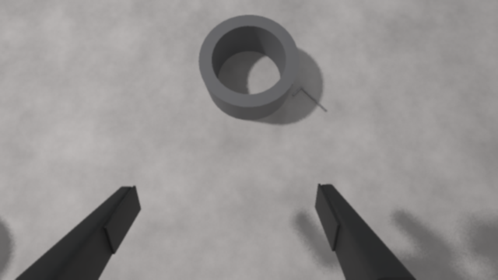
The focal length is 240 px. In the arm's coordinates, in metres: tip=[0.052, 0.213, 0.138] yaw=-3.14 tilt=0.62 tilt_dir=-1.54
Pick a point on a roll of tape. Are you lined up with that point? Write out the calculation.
Roll of tape: at (243, 40)
Spot straight below the gripper: (240, 190)
Gap right in the image ≈ 0.005 m
Gap up in the image ≈ 0.169 m
Image right, in the arm's axes = (cos(yaw), sin(yaw)) = (cos(-3.14), sin(-3.14)) = (-1.000, -0.002)
Image up, in the arm's axes = (-sin(yaw), cos(yaw)) = (0.002, -1.000)
Move = gap right · image right + gap up · image up = 0.005 · (-1.000, -0.002) + 0.169 · (0.002, -1.000) = (-0.005, -0.169) m
New position = tip + move = (0.052, 0.213) + (-0.005, -0.169) = (0.047, 0.044) m
Distance to move = √((-0.005)² + (-0.169)²) = 0.169 m
Lined up (within 0.02 m)? 0.169 ≥ 0.02, so no
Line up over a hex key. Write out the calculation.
Hex key: at (311, 97)
Spot straight below the gripper: (240, 190)
Gap right in the image ≈ 0.084 m
Gap up in the image ≈ 0.108 m
Image right, in the arm's axes = (cos(yaw), sin(yaw)) = (cos(-3.14), sin(-3.14)) = (-1.000, -0.002)
Image up, in the arm's axes = (-sin(yaw), cos(yaw)) = (0.002, -1.000)
Move = gap right · image right + gap up · image up = 0.084 · (-1.000, -0.002) + 0.108 · (0.002, -1.000) = (-0.084, -0.108) m
New position = tip + move = (0.052, 0.213) + (-0.084, -0.108) = (-0.032, 0.105) m
Distance to move = √((-0.084)² + (-0.108)²) = 0.137 m
Lined up already (within 0.02 m)? 0.137 ≥ 0.02, so no
